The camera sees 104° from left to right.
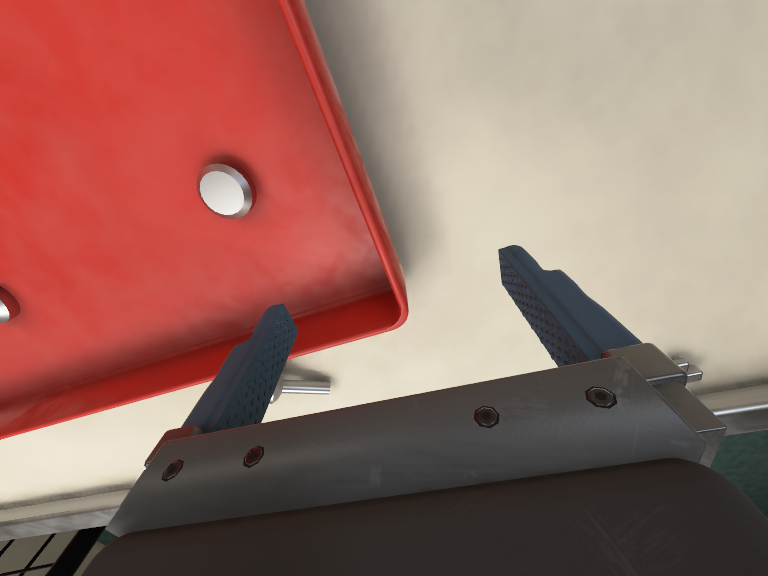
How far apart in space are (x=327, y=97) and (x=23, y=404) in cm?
49.0

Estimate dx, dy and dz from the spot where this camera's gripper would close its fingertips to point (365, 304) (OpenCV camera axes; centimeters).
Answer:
(-1.9, 1.2, 10.9)

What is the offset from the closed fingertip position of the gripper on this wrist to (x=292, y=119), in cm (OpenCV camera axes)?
(-6.6, -11.8, 5.0)

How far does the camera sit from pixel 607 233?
24.9cm

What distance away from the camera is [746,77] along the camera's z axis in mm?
195

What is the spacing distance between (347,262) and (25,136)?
24.2 cm

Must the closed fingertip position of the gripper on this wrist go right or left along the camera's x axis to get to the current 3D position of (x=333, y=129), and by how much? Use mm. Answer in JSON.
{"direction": "left", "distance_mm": 30}

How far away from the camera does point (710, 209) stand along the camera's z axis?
239 mm

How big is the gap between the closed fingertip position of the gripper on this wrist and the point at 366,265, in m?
0.109

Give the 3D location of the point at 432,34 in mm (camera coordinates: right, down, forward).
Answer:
(30, -158, 186)

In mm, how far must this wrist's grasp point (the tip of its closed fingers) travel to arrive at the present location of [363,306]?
111

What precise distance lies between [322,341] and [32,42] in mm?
263

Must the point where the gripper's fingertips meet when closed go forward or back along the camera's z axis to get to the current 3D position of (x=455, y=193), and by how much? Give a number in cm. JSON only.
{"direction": "forward", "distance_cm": 8.0}

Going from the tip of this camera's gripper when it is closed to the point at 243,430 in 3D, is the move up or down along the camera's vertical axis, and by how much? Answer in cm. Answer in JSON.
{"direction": "down", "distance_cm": 3.2}

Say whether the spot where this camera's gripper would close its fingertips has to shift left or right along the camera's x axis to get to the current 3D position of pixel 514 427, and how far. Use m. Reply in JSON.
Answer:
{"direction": "right", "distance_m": 0.021}

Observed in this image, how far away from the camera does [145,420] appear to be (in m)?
0.378

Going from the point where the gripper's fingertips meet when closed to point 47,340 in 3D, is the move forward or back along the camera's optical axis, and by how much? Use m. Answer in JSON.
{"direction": "forward", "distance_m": 0.151}

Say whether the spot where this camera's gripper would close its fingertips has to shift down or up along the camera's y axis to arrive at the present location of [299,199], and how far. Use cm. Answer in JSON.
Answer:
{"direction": "up", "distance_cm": 7.1}

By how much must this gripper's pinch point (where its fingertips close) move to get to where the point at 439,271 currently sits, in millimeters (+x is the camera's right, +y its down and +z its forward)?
(47, -18, 114)

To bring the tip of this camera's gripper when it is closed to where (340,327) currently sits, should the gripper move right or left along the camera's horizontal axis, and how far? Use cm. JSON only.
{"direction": "left", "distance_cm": 3.9}
